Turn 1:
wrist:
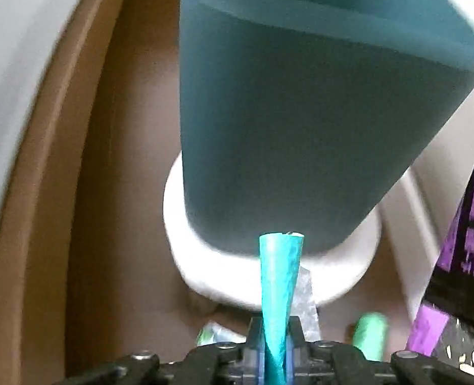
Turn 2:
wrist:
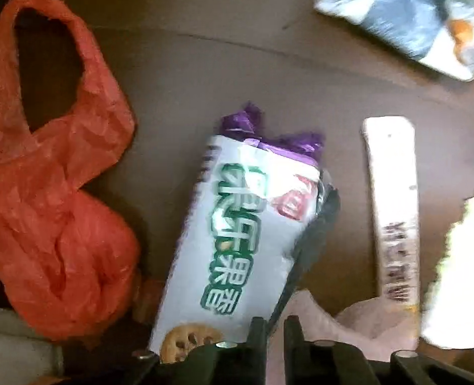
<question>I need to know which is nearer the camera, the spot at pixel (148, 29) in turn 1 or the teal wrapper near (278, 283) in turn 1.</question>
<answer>The teal wrapper near (278, 283) in turn 1.</answer>
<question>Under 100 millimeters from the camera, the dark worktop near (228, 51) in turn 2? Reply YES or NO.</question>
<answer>NO.</answer>
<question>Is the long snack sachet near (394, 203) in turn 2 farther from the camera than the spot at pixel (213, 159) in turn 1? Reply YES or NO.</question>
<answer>NO.</answer>
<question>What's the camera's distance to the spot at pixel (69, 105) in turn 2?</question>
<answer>~203 millimeters.</answer>
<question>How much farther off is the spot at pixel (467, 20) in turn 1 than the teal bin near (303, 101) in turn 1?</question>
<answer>~49 millimeters.</answer>
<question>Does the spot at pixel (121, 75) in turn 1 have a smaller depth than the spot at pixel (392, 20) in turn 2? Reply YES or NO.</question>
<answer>NO.</answer>
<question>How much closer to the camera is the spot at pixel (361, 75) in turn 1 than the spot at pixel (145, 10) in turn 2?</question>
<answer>30 millimeters.</answer>
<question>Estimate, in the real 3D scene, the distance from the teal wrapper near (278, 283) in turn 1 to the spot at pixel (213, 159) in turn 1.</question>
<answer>~144 millimeters.</answer>
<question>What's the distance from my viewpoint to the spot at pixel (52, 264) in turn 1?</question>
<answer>~322 millimeters.</answer>
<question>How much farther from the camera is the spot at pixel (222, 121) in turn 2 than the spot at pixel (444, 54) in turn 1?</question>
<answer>45 millimeters.</answer>
